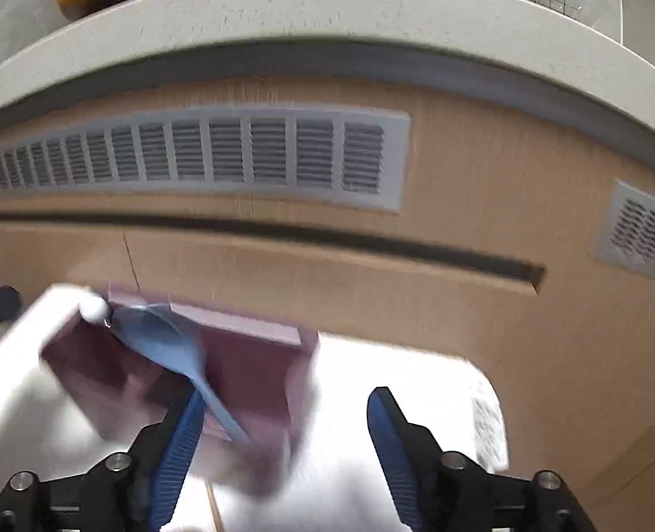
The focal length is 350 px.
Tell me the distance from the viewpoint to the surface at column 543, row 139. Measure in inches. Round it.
Approx. 9 in.
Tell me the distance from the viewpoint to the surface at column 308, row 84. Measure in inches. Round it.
Approx. 9 in.
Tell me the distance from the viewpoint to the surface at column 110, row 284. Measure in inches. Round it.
Approx. 15 in.
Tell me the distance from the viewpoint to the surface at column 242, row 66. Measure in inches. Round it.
Approx. 9 in.
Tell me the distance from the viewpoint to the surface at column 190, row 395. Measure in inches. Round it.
Approx. 4 in.
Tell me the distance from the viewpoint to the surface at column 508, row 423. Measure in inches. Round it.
Approx. 16 in.
